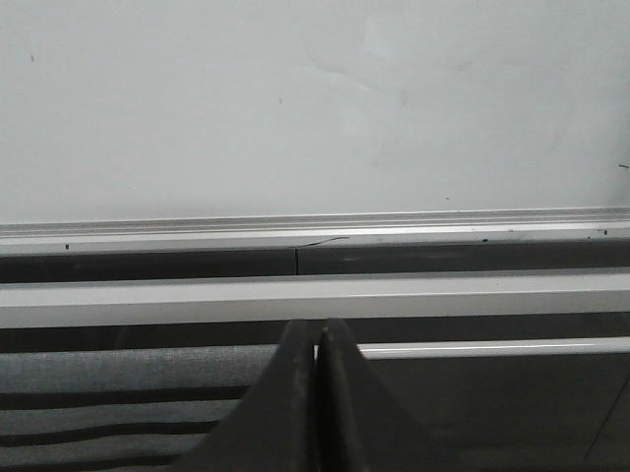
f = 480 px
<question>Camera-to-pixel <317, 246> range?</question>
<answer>0.264 metres.</answer>
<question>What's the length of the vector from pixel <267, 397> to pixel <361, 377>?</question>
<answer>0.018 metres.</answer>
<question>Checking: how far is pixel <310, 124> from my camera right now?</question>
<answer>0.227 metres.</answer>
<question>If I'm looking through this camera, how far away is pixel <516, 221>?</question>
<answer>0.258 metres.</answer>
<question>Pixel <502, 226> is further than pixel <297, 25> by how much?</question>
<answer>0.056 metres.</answer>
